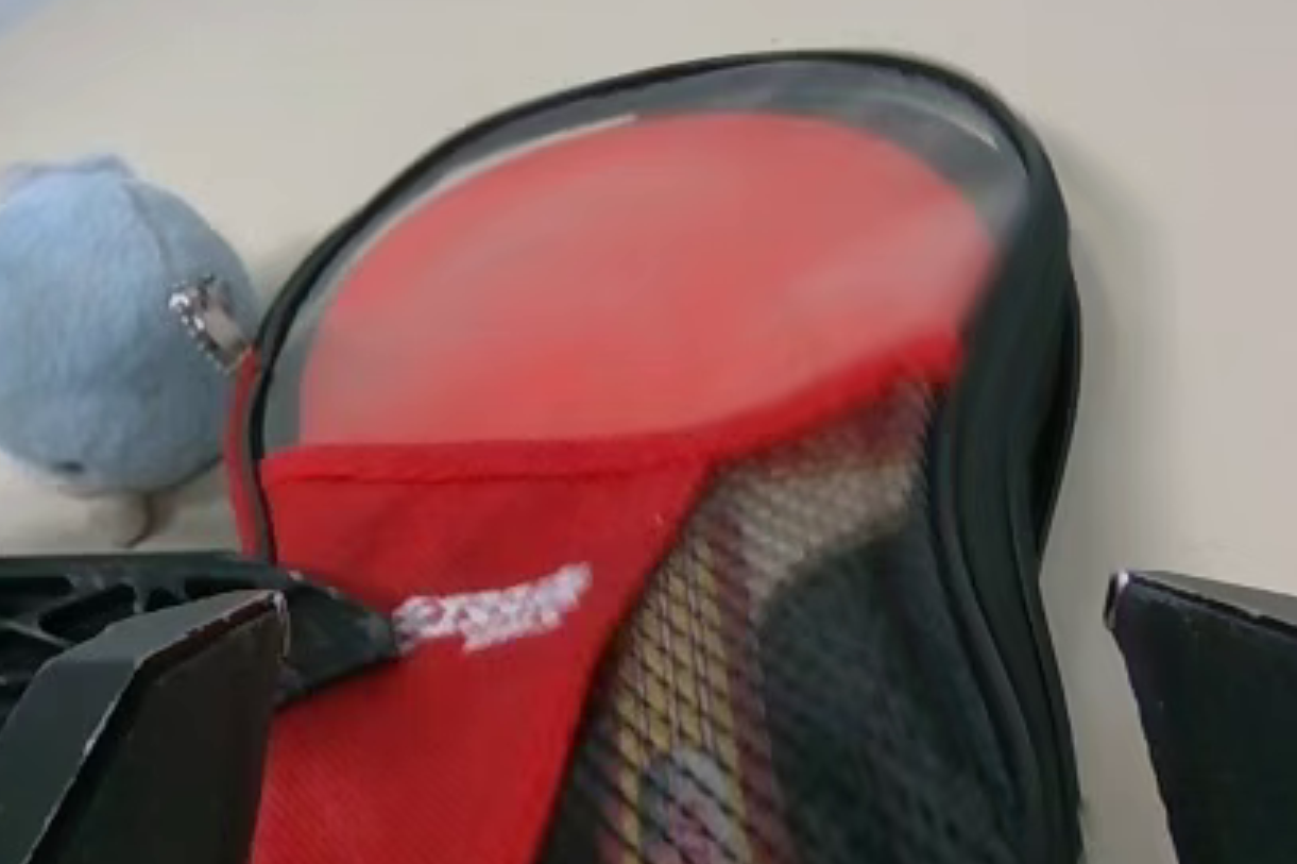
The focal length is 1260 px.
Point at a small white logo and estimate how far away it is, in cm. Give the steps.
Pixel: (485, 620)
Edge pixels: (395, 634), (580, 597)
Apparent span = √((580 - 395)² + (634 - 597)²) = 189 px
True span ≈ 3.0 cm
Distance = focal length · true span / apparent span = 1260 · 3.0 / 189 = 20.0 cm
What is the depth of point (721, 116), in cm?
27.0
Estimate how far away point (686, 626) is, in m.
0.181
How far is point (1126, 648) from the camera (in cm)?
10.2
